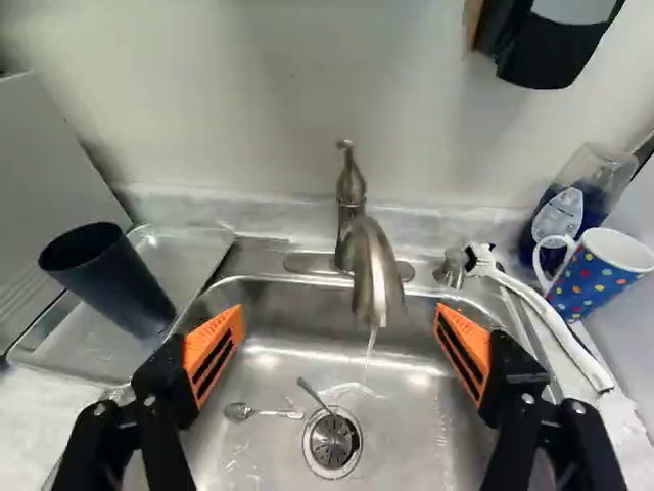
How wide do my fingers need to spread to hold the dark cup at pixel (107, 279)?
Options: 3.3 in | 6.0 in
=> 3.3 in
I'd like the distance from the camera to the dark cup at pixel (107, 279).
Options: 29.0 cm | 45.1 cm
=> 29.0 cm
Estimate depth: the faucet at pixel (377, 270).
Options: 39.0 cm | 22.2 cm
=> 22.2 cm
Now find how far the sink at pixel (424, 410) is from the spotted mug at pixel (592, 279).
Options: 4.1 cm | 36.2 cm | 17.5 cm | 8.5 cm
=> 36.2 cm
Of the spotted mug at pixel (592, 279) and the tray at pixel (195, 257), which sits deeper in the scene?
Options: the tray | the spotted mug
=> the tray
